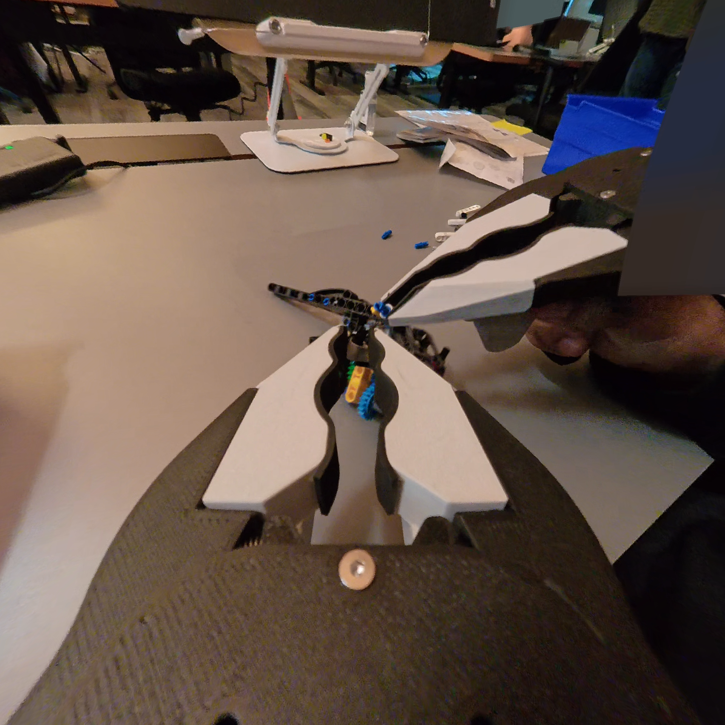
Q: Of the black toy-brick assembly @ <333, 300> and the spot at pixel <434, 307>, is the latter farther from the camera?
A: No.
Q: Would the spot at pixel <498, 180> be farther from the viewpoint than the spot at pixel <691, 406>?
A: Yes.
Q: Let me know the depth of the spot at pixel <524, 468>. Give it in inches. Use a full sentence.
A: The spot at pixel <524, 468> has a depth from the camera of 2.8 inches.
